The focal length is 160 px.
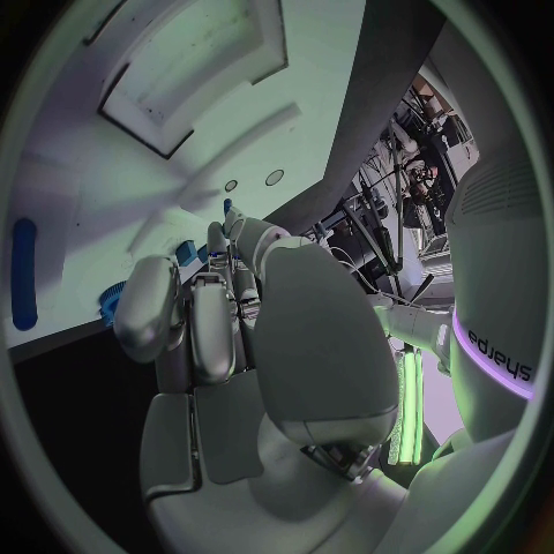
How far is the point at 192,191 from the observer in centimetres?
10.8

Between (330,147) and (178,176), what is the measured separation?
17.5cm

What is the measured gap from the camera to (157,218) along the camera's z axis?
10.8cm

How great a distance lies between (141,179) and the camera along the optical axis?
2.78 inches

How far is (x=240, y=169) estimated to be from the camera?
0.117 metres

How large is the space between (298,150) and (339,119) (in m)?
0.058

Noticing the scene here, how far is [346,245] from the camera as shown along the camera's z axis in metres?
1.511

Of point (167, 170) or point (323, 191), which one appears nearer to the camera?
point (167, 170)

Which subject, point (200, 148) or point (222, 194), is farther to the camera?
point (222, 194)

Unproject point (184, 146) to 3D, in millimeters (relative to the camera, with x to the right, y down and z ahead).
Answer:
(-54, -64, 74)

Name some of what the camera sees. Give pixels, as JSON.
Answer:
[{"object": "long blue bar", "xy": [23, 276]}]

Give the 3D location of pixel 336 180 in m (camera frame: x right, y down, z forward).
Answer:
(0.142, -0.170, 0.305)

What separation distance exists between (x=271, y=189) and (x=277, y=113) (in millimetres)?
94

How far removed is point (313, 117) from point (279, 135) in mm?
35

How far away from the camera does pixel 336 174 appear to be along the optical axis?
0.272 metres

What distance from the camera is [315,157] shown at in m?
0.169

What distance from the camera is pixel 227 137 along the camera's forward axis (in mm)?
88

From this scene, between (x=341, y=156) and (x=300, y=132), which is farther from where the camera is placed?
(x=341, y=156)
